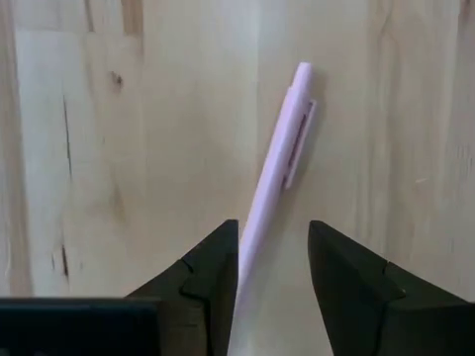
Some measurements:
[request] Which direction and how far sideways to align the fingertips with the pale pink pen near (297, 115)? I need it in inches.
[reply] 0.3 inches to the right
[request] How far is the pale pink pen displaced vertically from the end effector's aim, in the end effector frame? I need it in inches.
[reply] 1.4 inches up
